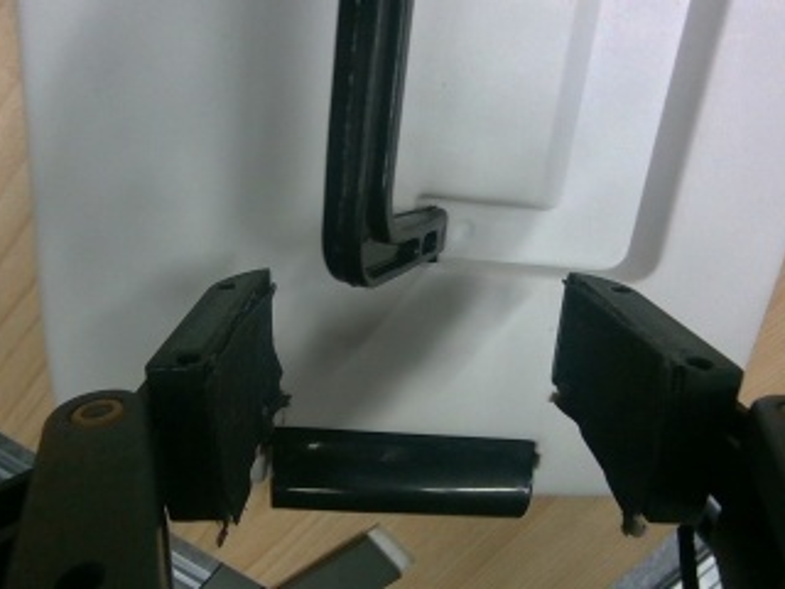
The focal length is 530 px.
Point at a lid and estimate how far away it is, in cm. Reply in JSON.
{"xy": [190, 185], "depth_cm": 11.6}
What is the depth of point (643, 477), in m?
0.075
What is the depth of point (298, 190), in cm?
11.8
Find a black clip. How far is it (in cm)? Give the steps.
Position in the image: (403, 472)
Endpoints: (270, 466), (532, 480)
Span in pixels = sqrt((532 - 270)^2 + (480 - 466)^2) = 262 px
Real span: about 6.8 cm
Distance = focal length * real span / span in pixels = 530 * 6.8 / 262 = 13.8 cm
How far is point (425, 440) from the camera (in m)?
0.137
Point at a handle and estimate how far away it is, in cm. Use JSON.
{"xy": [369, 158], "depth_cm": 7.7}
